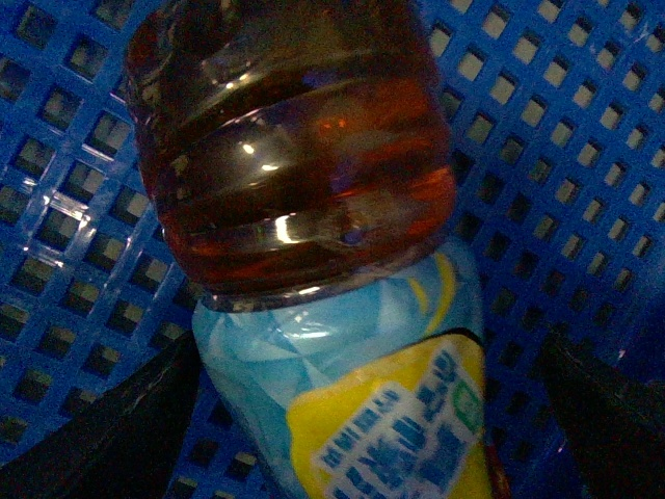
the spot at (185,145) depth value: 3 inches
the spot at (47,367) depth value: 4 inches
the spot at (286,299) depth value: 3 inches
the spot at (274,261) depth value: 3 inches
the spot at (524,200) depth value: 6 inches
